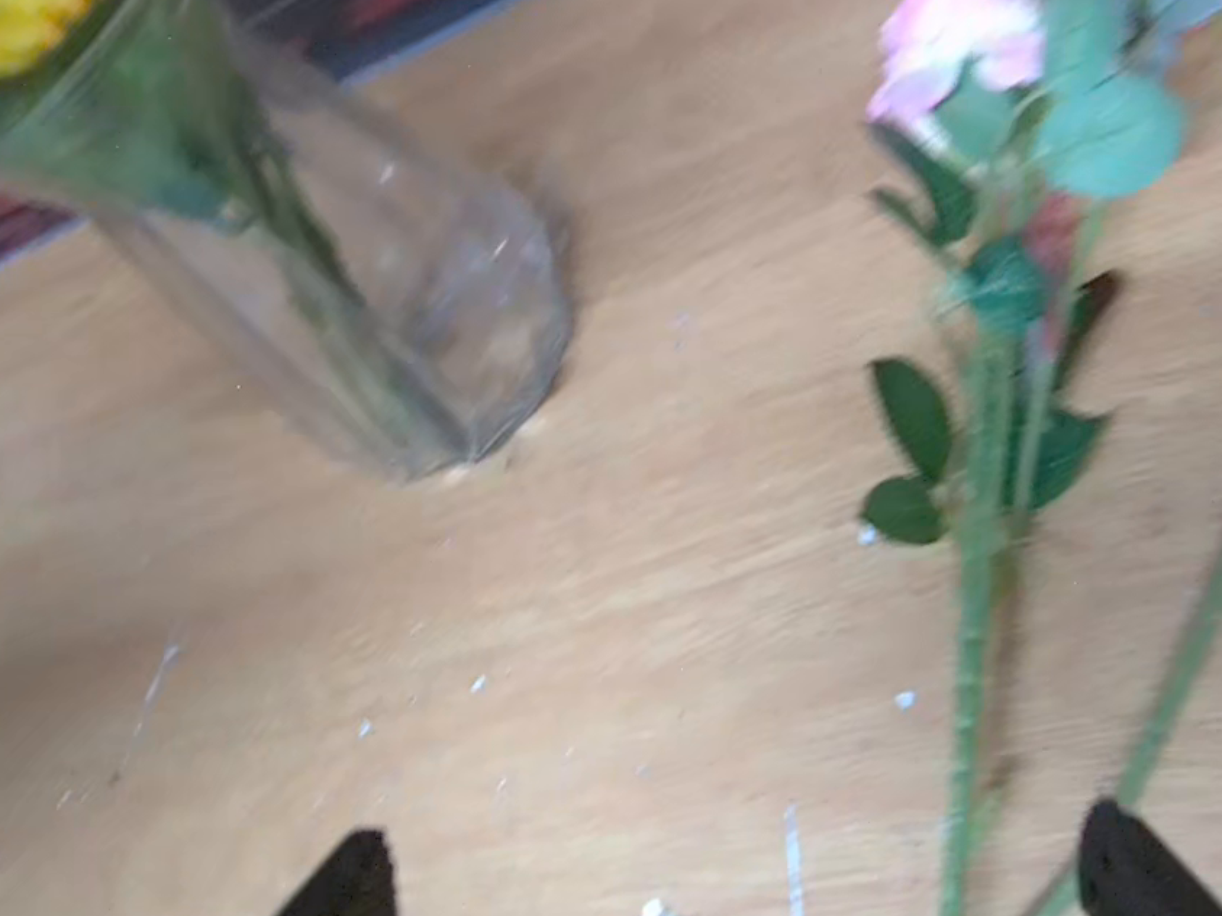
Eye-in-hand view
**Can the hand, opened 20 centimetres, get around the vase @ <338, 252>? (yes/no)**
Yes

